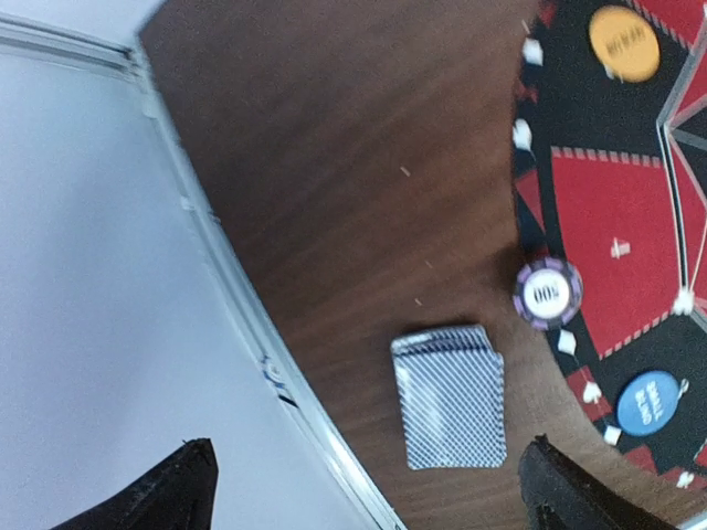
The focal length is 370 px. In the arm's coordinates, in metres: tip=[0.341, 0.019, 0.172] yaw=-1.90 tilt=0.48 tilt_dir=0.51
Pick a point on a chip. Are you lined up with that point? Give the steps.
Chip: pixel (548, 293)
Where the gripper would land: (453, 332)
Offset right in the image ~ 0.057 m
Offset up in the image ~ 0.029 m
Image right, in the arm's axes = (cos(yaw), sin(yaw)) = (cos(-1.90), sin(-1.90)) = (-0.323, -0.946)
Image up, in the arm's axes = (-sin(yaw), cos(yaw)) = (0.946, -0.323)
Move = offset right * image right + offset up * image up = 0.057 * (-0.323, -0.946) + 0.029 * (0.946, -0.323) = (0.009, -0.063) m
Target = tip + move = (0.341, 0.019) + (0.009, -0.063) = (0.350, -0.044) m
Distance to move = sqrt(0.009**2 + (-0.063)**2) = 0.064 m
Lined up (within 0.02 m)? 0.064 >= 0.02, so no
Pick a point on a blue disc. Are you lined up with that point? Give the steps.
Blue disc: pixel (646, 407)
Where the gripper would land: (453, 332)
Offset right in the image ~ 0.142 m
Offset up in the image ~ -0.052 m
Image right, in the arm's axes = (cos(yaw), sin(yaw)) = (cos(-1.90), sin(-1.90)) = (-0.323, -0.946)
Image up, in the arm's axes = (-sin(yaw), cos(yaw)) = (0.946, -0.323)
Move = offset right * image right + offset up * image up = 0.142 * (-0.323, -0.946) + (-0.052) * (0.946, -0.323) = (-0.095, -0.118) m
Target = tip + move = (0.341, 0.019) + (-0.095, -0.118) = (0.246, -0.099) m
Distance to move = sqrt((-0.095)**2 + (-0.118)**2) = 0.151 m
Lined up (within 0.02 m)? 0.151 >= 0.02, so no
